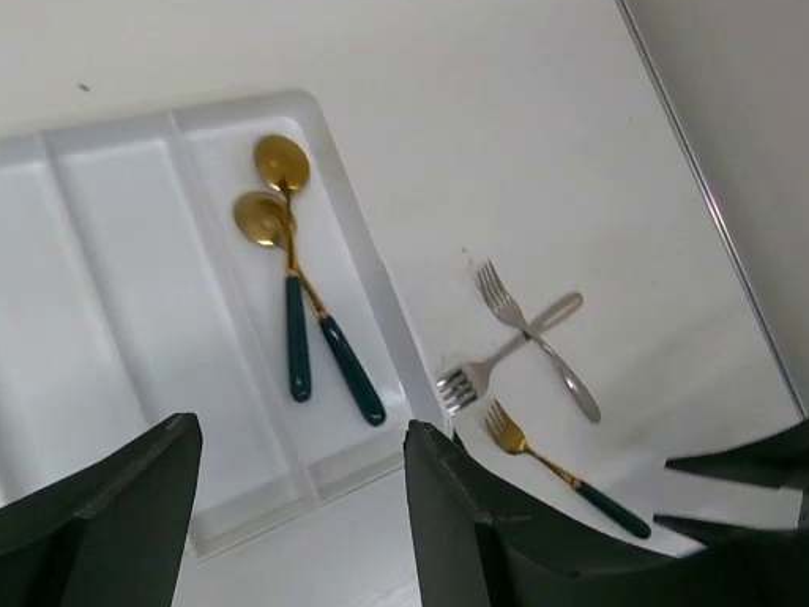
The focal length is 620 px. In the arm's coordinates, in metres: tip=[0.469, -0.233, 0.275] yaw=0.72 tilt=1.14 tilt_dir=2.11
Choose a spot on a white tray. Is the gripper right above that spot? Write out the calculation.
White tray: pixel (8, 341)
Where the gripper would land: (164, 473)
Offset right in the image ~ -0.094 m
Offset up in the image ~ 0.073 m
Image right, in the arm's axes = (cos(yaw), sin(yaw)) = (cos(0.72), sin(0.72)) = (0.752, 0.659)
Image up, in the arm's axes = (-sin(yaw), cos(yaw)) = (-0.659, 0.752)
Move = offset right * image right + offset up * image up = -0.094 * (0.752, 0.659) + 0.073 * (-0.659, 0.752) = (-0.119, -0.007) m
New position = tip + move = (0.469, -0.233) + (-0.119, -0.007) = (0.350, -0.240) m
Length of the move = sqrt((-0.119)**2 + (-0.007)**2) = 0.119 m
Lined up (within 0.02 m)? 0.119 >= 0.02, so no
